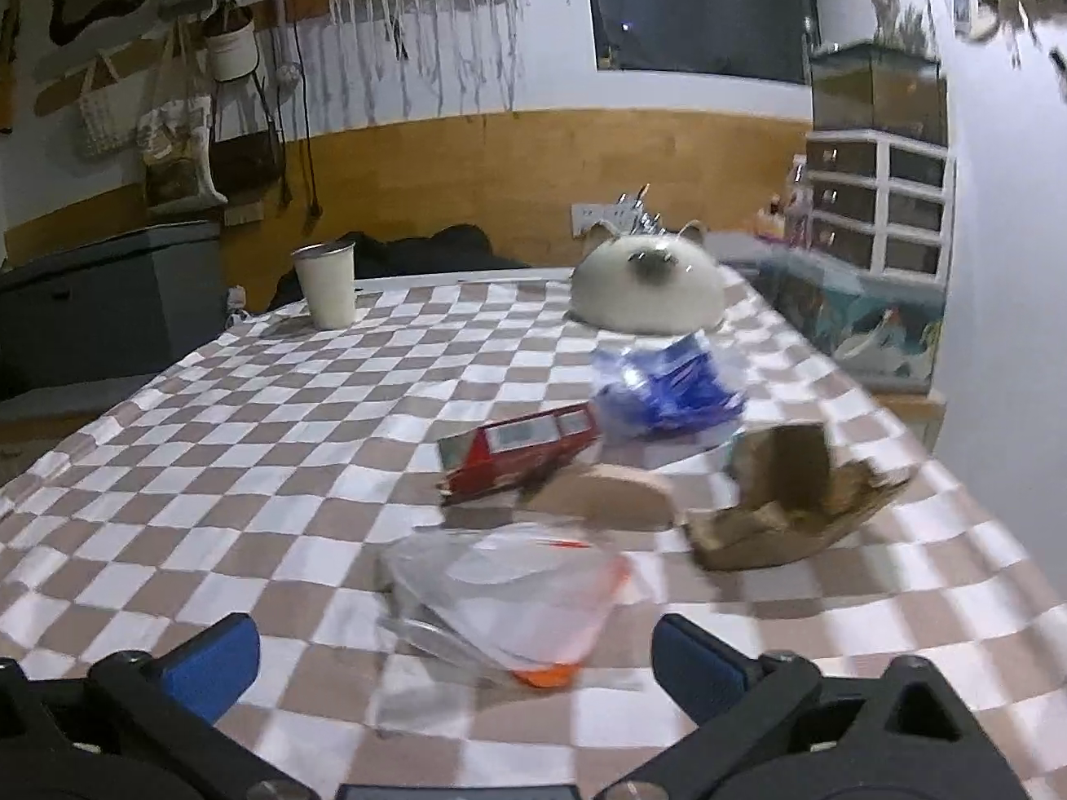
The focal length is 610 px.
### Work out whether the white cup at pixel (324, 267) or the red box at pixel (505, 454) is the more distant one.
the white cup

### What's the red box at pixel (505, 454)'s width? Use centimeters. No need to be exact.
4 centimetres

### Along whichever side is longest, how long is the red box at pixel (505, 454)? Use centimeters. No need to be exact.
9 centimetres

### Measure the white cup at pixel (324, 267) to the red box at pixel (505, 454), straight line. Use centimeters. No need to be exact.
50 centimetres

